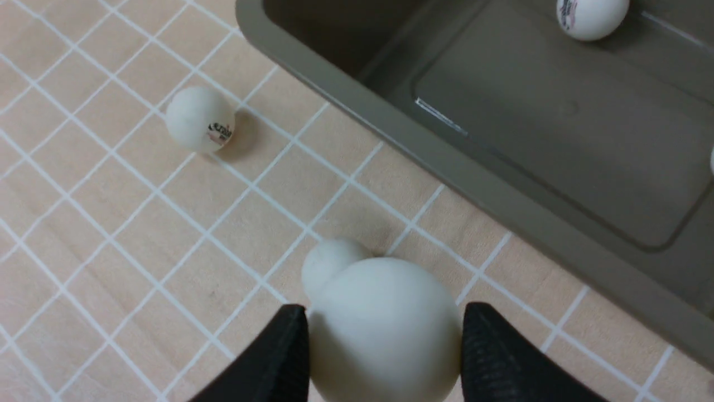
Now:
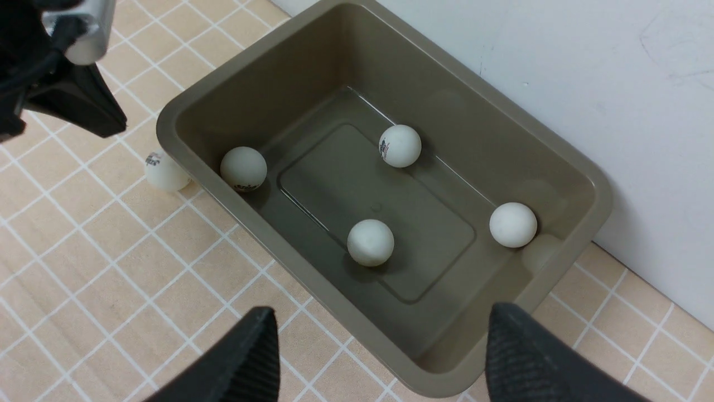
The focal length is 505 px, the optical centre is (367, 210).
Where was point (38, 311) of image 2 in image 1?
[117, 310]
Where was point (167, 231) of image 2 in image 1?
[272, 183]
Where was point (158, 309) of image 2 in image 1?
[274, 292]
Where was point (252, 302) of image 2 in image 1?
[405, 271]
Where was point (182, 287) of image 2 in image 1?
[302, 258]
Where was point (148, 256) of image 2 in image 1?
[251, 220]
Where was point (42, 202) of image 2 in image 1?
[108, 164]
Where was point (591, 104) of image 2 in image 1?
out of view
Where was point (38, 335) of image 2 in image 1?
[121, 343]
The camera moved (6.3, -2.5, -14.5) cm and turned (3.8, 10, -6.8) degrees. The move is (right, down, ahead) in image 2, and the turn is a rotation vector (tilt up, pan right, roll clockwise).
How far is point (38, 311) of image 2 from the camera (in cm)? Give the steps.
Same point in image 1: (117, 310)
Lens distortion: small
Without the rotation = (117, 310) rotated by (-3.8, -10, 6.8) degrees = (-23, 319)
Disparity in x = -23 - 38 = -61 px
Pixels from centre = -23 - 367 = -390 px
Depth = (focal length * move right - pixels from centre * move ahead) / disparity = (505 * 6.3 - (-390) * (-14.5)) / (-61) = (3181.5 - 5655) / (-61) = -2473.5 / (-61) = 40.5 cm
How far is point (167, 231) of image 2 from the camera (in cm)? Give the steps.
Same point in image 1: (272, 183)
Lens distortion: small
Without the rotation = (272, 183) rotated by (-3.8, -10, 6.8) degrees = (179, 199)
Disparity in y = 199 - 231 = -32 px
Pixels from centre = 199 - 210 = -11 px
Depth = (focal length * move down - pixels from centre * move ahead) / disparity = (505 * (-2.5) - (-11) * (-14.5)) / (-32) = (-1262.5 - 159.5) / (-32) = -1422 / (-32) = 44.4 cm
